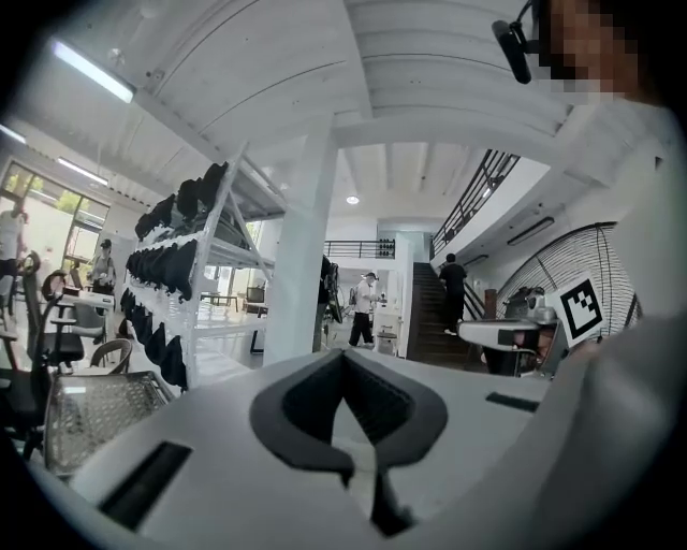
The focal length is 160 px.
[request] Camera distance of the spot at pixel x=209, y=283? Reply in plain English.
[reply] I'd estimate 2.45 metres.
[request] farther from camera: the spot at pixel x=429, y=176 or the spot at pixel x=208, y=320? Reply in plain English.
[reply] It's the spot at pixel x=429, y=176.
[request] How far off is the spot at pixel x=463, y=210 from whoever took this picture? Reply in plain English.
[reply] 3.62 metres or so.
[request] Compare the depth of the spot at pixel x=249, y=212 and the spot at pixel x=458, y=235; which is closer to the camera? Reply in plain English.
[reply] The spot at pixel x=249, y=212 sits closer.
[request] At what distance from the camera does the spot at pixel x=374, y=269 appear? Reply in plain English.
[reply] The camera is 6.53 metres from the spot at pixel x=374, y=269.
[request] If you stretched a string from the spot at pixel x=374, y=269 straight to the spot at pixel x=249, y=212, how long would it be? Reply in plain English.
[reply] Around 5.75 metres, point to point.
